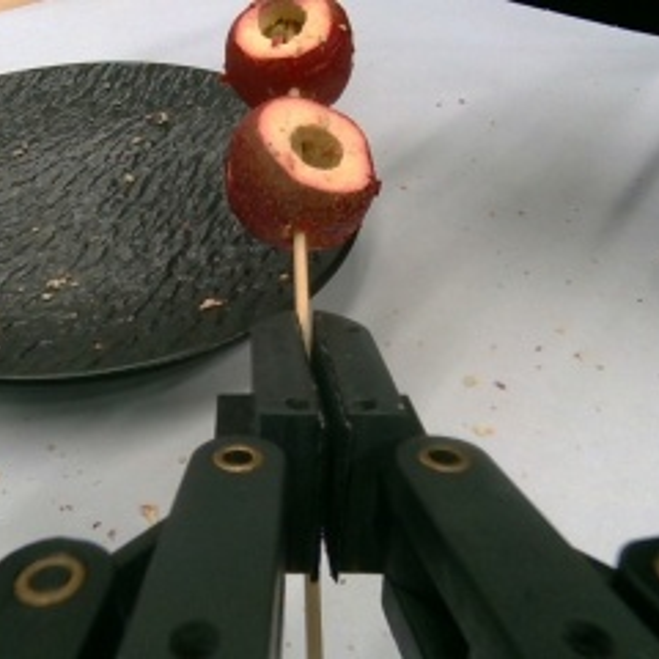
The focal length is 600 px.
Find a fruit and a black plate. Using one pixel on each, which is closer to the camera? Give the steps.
Fruit: at (289, 37), depth ≈ 12.4 cm
Black plate: at (28, 251), depth ≈ 21.6 cm
Depths: 12.4 < 21.6
Answer: fruit
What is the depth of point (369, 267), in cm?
23.0
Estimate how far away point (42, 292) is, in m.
0.200
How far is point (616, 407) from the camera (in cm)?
18.5
